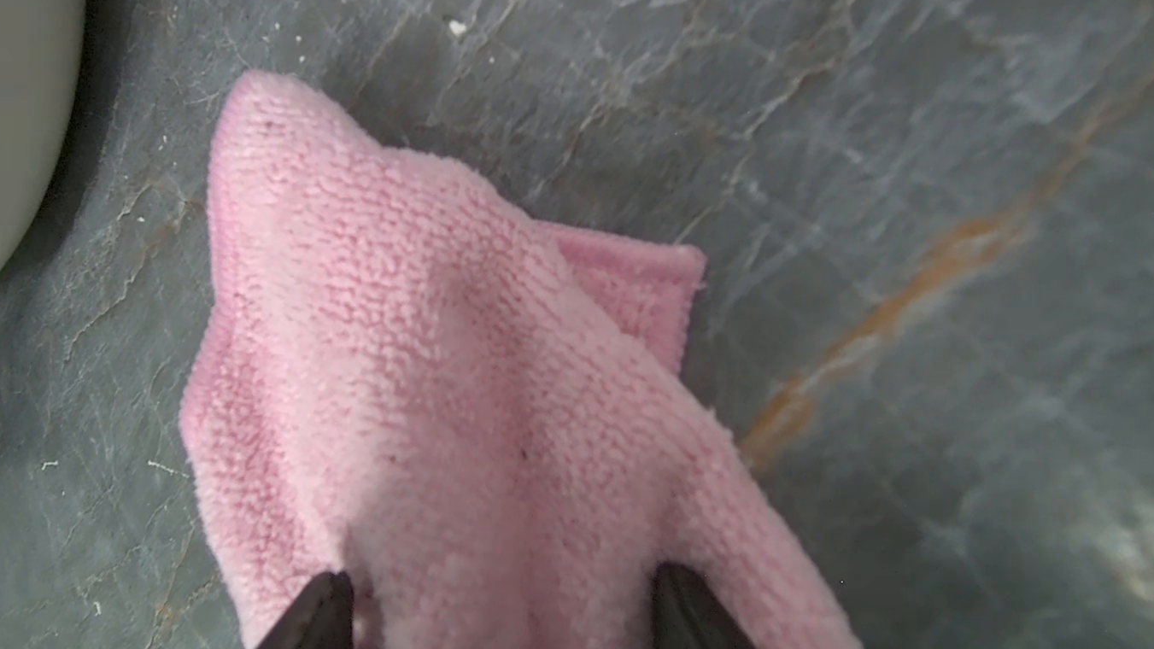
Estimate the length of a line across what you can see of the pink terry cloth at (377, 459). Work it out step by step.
Real span ≈ 10.0 cm
Edge pixels: (205, 529), (684, 336)
Span in the image = sqrt((684 - 205)^2 + (529 - 336)^2) = 516 px
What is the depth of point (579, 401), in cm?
9.2
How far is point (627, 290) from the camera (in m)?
0.101
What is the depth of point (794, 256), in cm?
9.0
